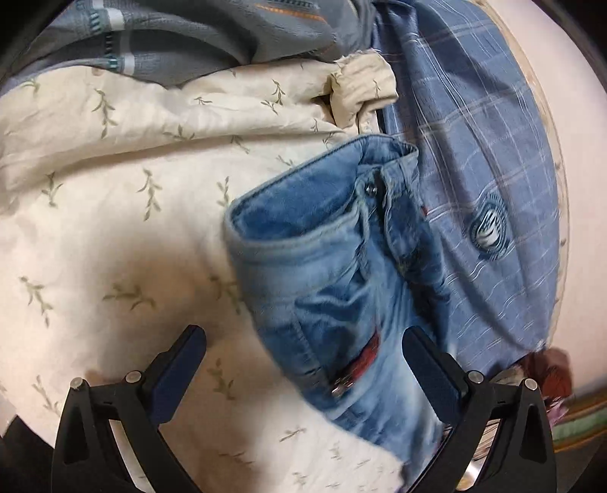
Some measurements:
[INFO] measured distance the cream sheet at (114,228) to the blue plaid cloth at (486,159): 21 inches
[INFO] deeper object, the spot at pixel (460,346) vs the blue plaid cloth at (486,159): The spot at pixel (460,346)
[INFO] viewer distance to the spot at pixel (442,112): 11 inches
[INFO] sensor-to-cream sheet at (114,228) distance: 2 inches
